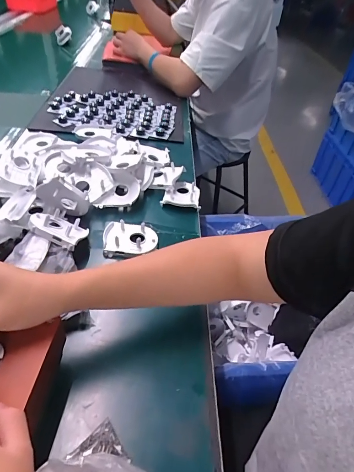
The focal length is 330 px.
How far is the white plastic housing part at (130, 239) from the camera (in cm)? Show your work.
Edge pixels: (102, 239), (158, 239)
Actual size ≈ 8.8 cm
Size in pixels = 158 − 102 = 56 px
Depth = focal length × actual size / size in pixels = 330 × 8.8 / 56 = 51.9 cm
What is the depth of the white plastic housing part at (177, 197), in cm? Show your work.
Edge pixels: (160, 201), (199, 201)
Actual size ≈ 7.3 cm
Size in pixels = 199 − 160 = 39 px
Depth = focal length × actual size / size in pixels = 330 × 7.3 / 39 = 61.8 cm
